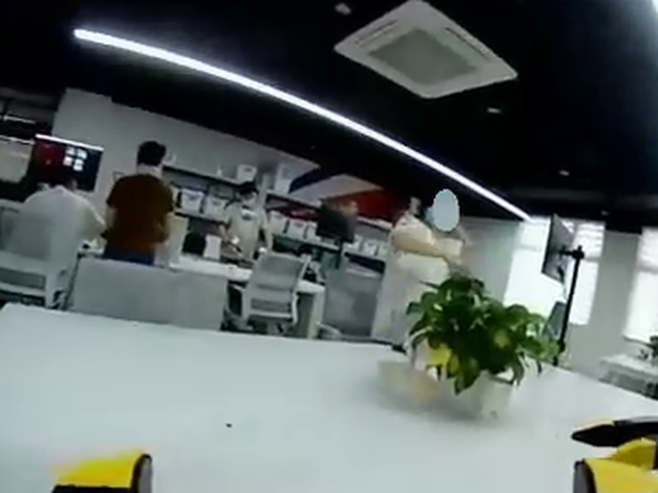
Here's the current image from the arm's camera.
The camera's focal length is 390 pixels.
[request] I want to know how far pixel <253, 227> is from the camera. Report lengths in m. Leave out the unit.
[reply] 4.39
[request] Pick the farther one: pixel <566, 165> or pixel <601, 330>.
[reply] pixel <601, 330>
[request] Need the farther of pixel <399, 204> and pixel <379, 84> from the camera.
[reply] pixel <399, 204>
